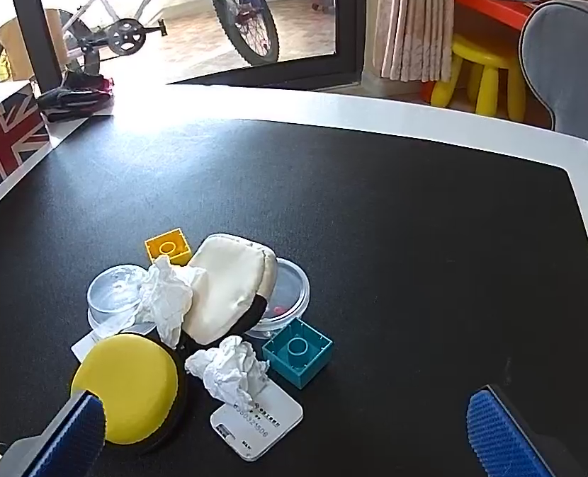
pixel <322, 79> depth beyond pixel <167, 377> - 53.2 inches.
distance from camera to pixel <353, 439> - 9.2 inches.
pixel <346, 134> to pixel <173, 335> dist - 12.4 inches.
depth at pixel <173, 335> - 10.4 inches.
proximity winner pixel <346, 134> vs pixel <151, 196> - Pixel <151, 196>.
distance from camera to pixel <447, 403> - 9.7 inches.
